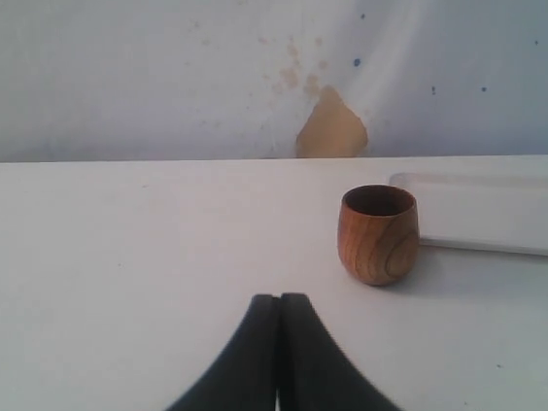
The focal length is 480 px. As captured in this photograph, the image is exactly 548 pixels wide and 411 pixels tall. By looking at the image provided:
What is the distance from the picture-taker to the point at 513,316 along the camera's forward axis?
401 mm

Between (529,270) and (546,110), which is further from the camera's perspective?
(546,110)

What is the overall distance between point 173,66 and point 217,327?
398 millimetres

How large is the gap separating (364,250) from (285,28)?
0.343 m

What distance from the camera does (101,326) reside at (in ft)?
1.359

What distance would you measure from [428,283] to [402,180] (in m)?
0.204

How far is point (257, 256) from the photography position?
1.605 ft

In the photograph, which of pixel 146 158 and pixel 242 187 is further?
pixel 146 158

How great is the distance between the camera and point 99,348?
0.394 metres

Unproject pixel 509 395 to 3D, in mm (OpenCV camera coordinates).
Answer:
(163, 132, 339)

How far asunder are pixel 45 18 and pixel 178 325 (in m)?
0.462

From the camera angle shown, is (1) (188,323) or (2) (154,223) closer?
(1) (188,323)

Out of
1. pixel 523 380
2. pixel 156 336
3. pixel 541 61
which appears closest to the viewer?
pixel 523 380

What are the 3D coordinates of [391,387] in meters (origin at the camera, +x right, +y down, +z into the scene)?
(0.083, 0.129, 0.347)

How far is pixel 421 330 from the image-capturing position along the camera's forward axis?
390mm

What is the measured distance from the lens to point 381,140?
27.84 inches

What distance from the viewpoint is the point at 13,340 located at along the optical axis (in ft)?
1.335

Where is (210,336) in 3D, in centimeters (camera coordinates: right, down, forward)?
(-5.2, 10.7, 39.6)

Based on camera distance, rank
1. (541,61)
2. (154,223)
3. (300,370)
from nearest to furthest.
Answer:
1. (300,370)
2. (154,223)
3. (541,61)

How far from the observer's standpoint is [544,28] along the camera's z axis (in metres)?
0.597

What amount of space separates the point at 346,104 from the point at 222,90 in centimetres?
17.6

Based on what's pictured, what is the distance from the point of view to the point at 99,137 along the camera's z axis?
0.733 m

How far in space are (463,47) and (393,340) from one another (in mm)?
417
